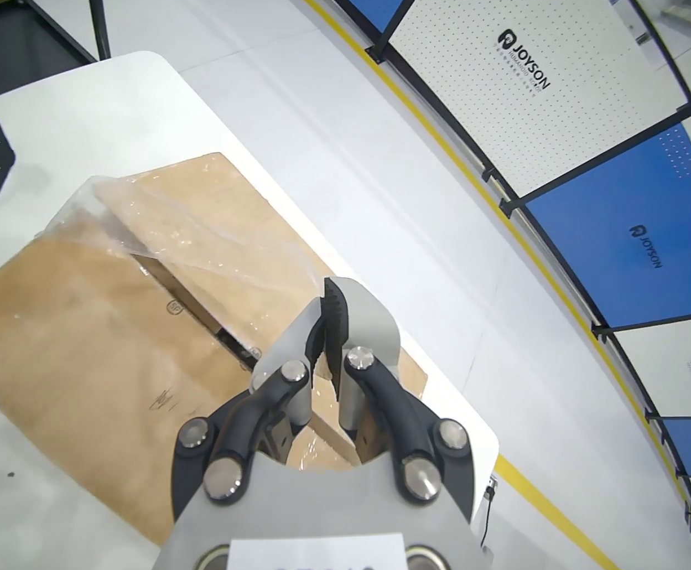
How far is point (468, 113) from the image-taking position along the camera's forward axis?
6.052ft

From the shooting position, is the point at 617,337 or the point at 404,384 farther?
the point at 617,337

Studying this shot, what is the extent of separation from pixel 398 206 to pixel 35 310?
60.16 inches

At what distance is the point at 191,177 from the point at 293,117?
137.2cm

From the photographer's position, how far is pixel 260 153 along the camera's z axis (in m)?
1.18

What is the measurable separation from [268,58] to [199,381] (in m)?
1.79

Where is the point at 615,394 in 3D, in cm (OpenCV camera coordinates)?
(233.8, 95.6, 225.8)

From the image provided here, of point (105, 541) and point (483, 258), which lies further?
point (483, 258)

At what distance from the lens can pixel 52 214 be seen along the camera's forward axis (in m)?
0.29

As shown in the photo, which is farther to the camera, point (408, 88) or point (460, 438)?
point (408, 88)

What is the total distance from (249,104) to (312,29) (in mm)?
944

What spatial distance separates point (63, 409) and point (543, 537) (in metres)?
2.15

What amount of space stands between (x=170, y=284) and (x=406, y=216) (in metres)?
1.48

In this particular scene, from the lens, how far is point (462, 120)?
1.90 metres

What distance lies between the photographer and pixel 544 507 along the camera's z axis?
4.685 feet

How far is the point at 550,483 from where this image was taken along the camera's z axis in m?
1.51

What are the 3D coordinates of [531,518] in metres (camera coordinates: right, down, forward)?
(0.978, 1.224, 1.356)

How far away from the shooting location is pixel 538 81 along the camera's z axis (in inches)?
60.22

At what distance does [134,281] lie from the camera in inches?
6.64

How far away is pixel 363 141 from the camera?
1541 mm

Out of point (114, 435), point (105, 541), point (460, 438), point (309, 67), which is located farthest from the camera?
point (309, 67)

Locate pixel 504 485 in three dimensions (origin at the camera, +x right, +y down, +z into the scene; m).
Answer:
(0.784, 0.995, 1.308)

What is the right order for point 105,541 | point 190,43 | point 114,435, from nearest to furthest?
point 114,435 → point 105,541 → point 190,43
